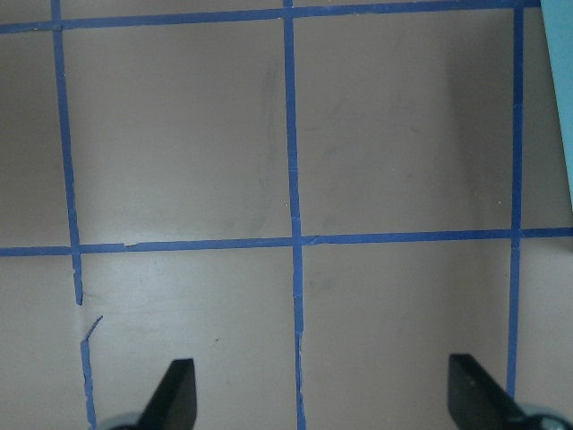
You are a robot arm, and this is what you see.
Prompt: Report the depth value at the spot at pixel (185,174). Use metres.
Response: around 0.453 m

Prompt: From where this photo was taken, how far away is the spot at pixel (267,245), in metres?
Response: around 0.462 m

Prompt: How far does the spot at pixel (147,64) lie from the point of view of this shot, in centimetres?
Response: around 43.9 cm

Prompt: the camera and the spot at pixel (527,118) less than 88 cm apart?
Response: yes

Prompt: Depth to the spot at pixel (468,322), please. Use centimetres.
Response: around 47.1 cm

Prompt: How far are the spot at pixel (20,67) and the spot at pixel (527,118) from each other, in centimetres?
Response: around 54.4 cm

